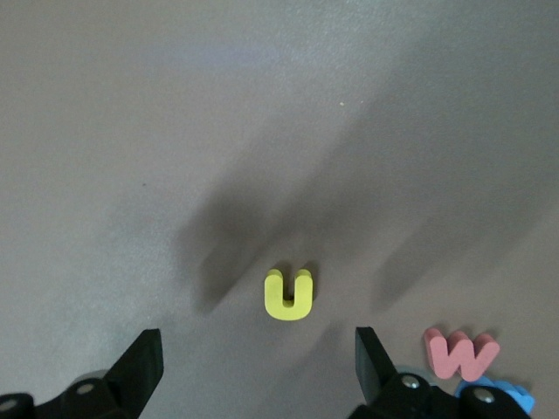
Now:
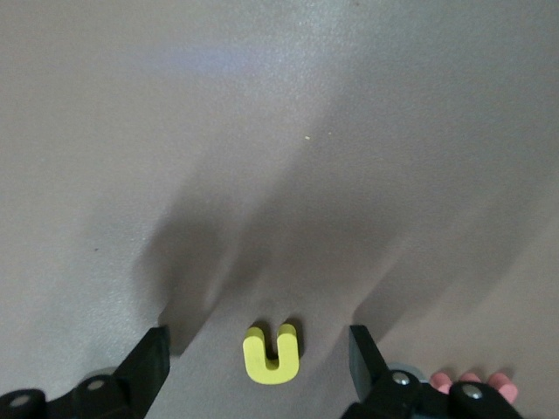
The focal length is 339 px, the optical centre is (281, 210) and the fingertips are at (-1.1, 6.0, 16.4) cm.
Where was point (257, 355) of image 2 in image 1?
[275, 292]
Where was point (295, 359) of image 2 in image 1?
[309, 299]
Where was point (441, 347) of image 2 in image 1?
[438, 306]
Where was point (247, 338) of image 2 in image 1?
[269, 276]
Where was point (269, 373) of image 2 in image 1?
[284, 309]
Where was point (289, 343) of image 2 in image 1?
[305, 283]
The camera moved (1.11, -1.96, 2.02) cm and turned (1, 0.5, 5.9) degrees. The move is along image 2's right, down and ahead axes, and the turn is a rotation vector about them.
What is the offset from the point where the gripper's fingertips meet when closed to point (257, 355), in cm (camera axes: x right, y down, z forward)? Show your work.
In image 1: (275, 292)
Lens distortion: small
With the camera's turn undone = (275, 292) rotated by (-1, -0.5, -5.9) degrees = (281, 299)
Parallax in y = 299 - 355 = -56 px
Pixels from centre = 299 - 210 = 89 px
Depth = (focal length × move down - pixels from centre × move ahead) / parallax = (339 × (-1.96) - 89 × 2.02) / (-56) = (-664.44 - 179.78) / (-56) = -844.22 / (-56) = 15.1 cm
Right of the camera = (x - centre x) × depth / focal length = (257 - 281) × 15.1 / 339 = -1.1 cm
Down from the camera = (y - centre y) × depth / focal length = (355 - 210) × 15.1 / 339 = 6.5 cm
From the fingertips = (right, down, depth) - fingertips = (-1.1, 6.5, 15.1) - (-1.1, 6.0, 16.4) = (0.0, 0.5, -1.3) cm
Between the fingers? yes
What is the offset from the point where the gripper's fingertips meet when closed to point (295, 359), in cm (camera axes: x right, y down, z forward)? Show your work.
In image 1: (309, 299)
Lens distortion: small
With the camera's turn undone = (309, 299) rotated by (-1, -0.5, -5.9) degrees = (315, 302)
Parallax in y = 302 - 359 = -57 px
Pixels from centre = 302 - 210 = 92 px
Depth = (focal length × move down - pixels from centre × move ahead) / parallax = (339 × (-1.96) - 92 × 2.02) / (-57) = (-664.44 - 185.84) / (-57) = -850.28 / (-57) = 14.9 cm
Right of the camera = (x - centre x) × depth / focal length = (295 - 281) × 14.9 / 339 = 0.6 cm
Down from the camera = (y - centre y) × depth / focal length = (359 - 210) × 14.9 / 339 = 6.5 cm
From the fingertips = (right, down, depth) - fingertips = (0.6, 6.5, 14.9) - (-1.1, 6.0, 16.4) = (1.7, 0.5, -1.5) cm
Between the fingers? yes
